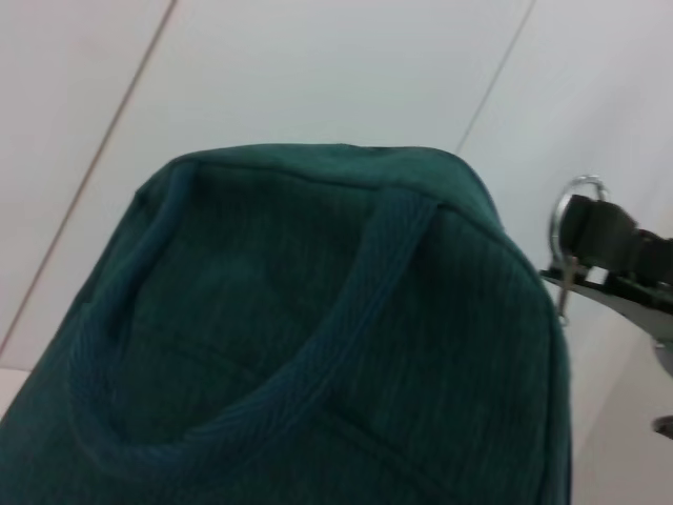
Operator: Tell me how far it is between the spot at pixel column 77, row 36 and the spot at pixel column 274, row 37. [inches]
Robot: About 5.7 in.
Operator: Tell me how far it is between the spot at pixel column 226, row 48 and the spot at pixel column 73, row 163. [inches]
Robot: About 5.1 in.
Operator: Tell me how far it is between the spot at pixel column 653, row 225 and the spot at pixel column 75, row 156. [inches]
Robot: About 44.9 in.
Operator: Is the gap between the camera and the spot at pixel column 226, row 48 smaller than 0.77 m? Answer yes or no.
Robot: Yes.
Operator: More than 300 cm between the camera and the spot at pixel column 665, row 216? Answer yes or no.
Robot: No.
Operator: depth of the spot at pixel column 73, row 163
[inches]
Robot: About 16.0 in.
